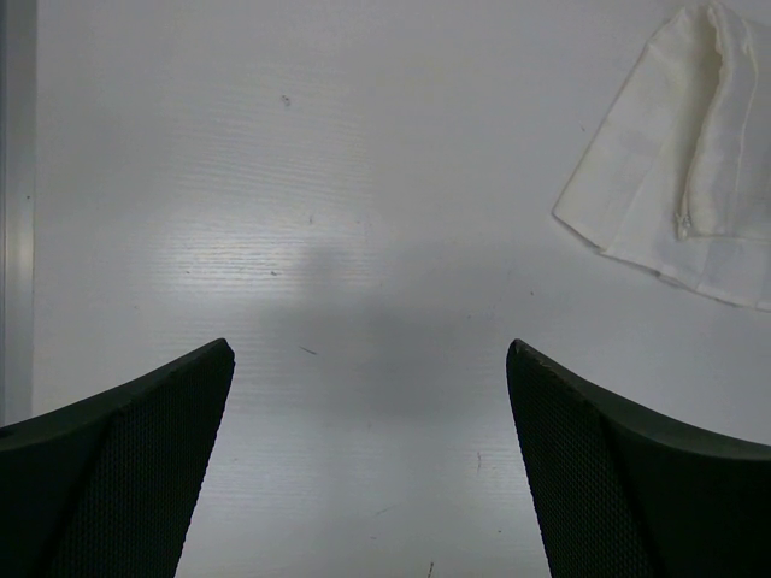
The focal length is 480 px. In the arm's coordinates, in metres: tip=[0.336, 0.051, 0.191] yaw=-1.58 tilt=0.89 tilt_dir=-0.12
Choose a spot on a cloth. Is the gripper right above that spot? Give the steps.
Cloth: at (667, 192)
Spot straight below the gripper: (340, 318)
Error right in the image ≈ 0.247 m
Error up in the image ≈ 0.096 m
Image right, in the arm's axes = (cos(yaw), sin(yaw)) = (cos(-1.58), sin(-1.58)) = (-0.009, -1.000)
Image up, in the arm's axes = (-sin(yaw), cos(yaw)) = (1.000, -0.009)
Move = error right × image right + error up × image up = 0.247 × (-0.009, -1.000) + 0.096 × (1.000, -0.009) = (0.094, -0.248) m
Goal = tip + move = (0.336, 0.051) + (0.094, -0.248) = (0.430, -0.197) m
Distance to move = √(0.094² + (-0.248)²) = 0.265 m
Lined up (within 0.02 m)? 0.265 ≥ 0.02, so no
